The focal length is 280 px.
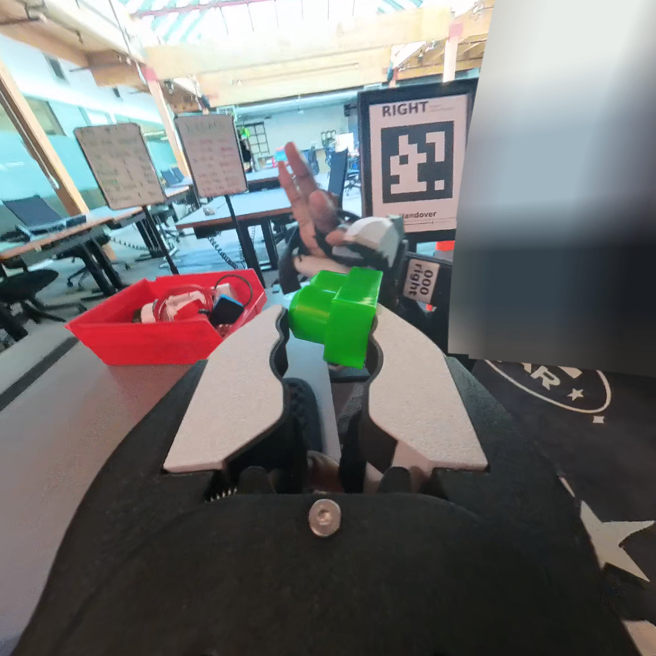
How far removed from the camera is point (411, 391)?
0.080 metres

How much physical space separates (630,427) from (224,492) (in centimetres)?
26.2

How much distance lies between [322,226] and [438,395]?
4.92 inches

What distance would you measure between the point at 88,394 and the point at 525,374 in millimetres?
642

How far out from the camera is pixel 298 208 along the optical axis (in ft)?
0.564

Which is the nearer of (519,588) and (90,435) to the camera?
(519,588)

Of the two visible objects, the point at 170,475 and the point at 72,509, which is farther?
the point at 72,509

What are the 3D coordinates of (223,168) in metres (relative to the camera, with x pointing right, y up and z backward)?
(-0.500, 0.768, -1.323)

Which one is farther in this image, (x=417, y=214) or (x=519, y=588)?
(x=417, y=214)

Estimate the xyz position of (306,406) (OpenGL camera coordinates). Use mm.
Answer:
(-28, -103, -364)

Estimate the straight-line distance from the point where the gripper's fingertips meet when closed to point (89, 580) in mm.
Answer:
117

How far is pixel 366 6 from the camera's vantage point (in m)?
4.829

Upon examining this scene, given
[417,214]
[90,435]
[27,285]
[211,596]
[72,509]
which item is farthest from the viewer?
[27,285]

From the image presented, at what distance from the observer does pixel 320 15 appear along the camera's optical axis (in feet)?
15.718

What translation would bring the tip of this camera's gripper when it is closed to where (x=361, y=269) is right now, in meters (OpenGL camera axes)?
(0.019, 0.022, -0.008)

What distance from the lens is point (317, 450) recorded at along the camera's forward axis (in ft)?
1.030

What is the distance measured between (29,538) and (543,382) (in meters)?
0.535

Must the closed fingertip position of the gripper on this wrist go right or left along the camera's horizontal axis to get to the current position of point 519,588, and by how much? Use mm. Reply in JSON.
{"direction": "right", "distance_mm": 29}

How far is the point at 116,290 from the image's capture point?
2.982 m

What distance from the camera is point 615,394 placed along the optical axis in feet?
0.658

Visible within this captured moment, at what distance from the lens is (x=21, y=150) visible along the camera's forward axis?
4.264 m

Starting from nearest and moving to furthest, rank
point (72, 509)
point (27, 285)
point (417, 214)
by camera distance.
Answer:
point (72, 509), point (417, 214), point (27, 285)

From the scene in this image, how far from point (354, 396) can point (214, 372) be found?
919 mm

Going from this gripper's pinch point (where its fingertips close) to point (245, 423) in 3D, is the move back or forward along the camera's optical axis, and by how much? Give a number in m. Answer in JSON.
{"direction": "back", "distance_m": 0.073}

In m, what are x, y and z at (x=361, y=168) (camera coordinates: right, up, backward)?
(0.073, 0.344, -0.595)

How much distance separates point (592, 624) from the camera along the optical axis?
0.041 meters

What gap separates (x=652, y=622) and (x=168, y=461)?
0.257m
